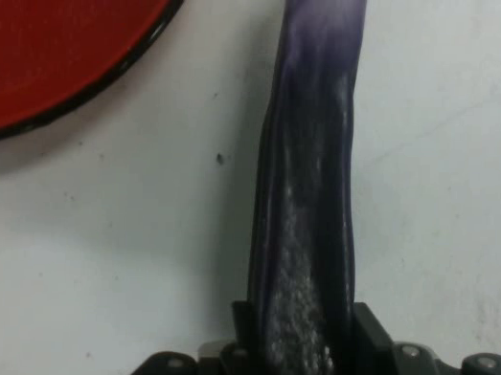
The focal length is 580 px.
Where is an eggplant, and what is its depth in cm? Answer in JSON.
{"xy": [303, 265], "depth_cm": 17.6}
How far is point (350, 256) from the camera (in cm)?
17.9
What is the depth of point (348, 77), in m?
0.186
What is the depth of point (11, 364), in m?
0.238
